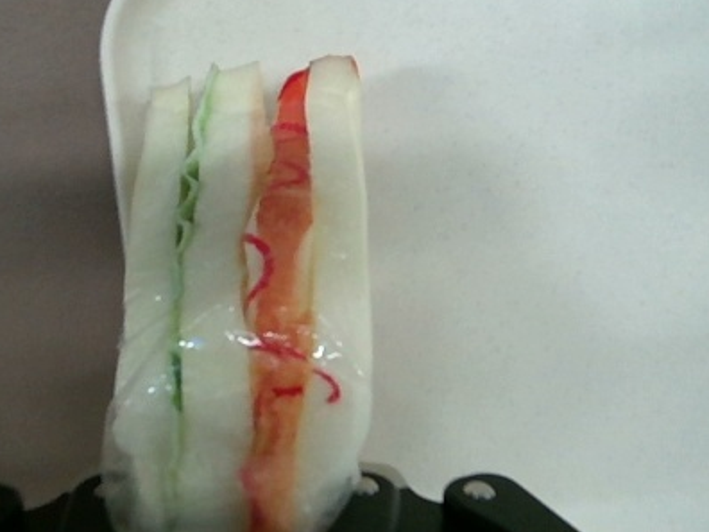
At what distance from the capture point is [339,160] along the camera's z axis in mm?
134

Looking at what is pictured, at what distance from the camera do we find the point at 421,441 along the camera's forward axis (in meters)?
0.210

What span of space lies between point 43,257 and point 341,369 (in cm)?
12.6

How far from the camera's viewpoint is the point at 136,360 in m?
0.117

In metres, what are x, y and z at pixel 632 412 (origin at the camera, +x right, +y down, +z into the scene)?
(0.080, 0.042, 0.206)

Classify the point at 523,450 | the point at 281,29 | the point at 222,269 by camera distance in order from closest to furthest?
the point at 222,269
the point at 281,29
the point at 523,450

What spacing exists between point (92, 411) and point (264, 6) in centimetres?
13.1

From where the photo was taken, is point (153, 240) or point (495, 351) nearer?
point (153, 240)

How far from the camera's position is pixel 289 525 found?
106mm

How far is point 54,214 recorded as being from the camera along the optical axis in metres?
0.201

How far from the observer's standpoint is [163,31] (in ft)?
0.616

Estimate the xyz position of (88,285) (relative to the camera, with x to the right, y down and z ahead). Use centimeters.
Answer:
(-7.9, 0.6, 20.5)

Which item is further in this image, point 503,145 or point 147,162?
point 503,145

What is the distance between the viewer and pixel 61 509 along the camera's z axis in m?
0.116

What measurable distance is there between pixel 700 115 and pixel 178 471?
0.532 feet

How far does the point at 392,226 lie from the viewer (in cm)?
19.6

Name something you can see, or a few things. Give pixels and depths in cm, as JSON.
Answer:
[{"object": "sandwich", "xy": [247, 310], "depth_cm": 11.8}, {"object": "tray", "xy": [615, 167], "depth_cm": 19.2}]

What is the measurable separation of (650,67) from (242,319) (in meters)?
0.136
